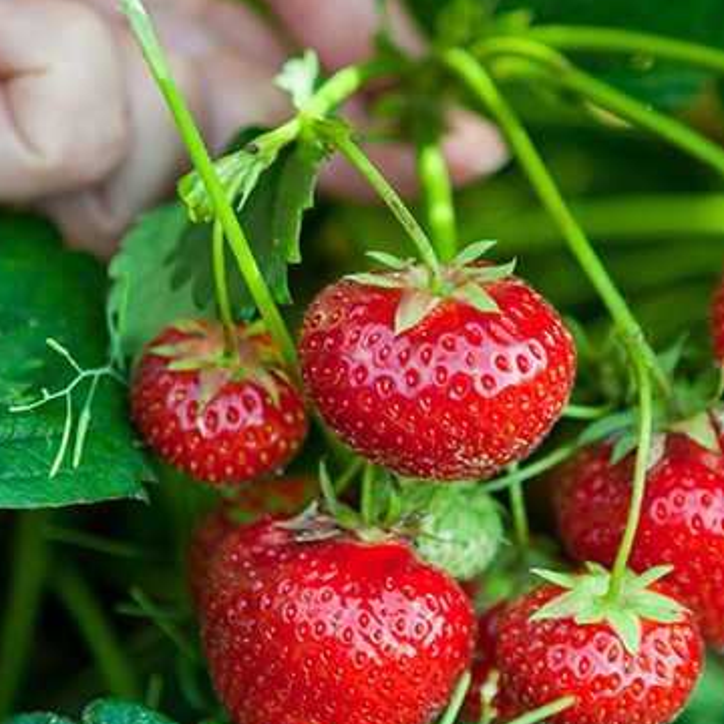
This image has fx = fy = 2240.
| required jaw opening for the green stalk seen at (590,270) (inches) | 0.1 |
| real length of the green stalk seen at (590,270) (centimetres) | 7.4 |
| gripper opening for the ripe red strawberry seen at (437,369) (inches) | 1.3 |
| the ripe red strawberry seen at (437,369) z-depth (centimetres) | 26.9 |
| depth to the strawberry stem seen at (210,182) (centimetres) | 27.0 |
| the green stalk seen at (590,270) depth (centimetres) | 29.0 |
